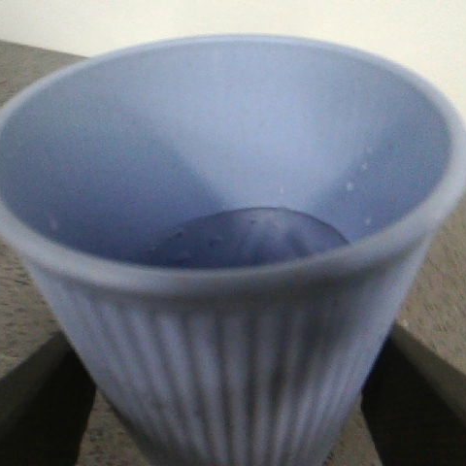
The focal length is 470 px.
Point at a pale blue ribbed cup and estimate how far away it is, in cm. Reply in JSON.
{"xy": [226, 366], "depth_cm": 6.2}
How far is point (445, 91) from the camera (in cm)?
33.1
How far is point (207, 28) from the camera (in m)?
0.34
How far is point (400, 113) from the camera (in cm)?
8.8
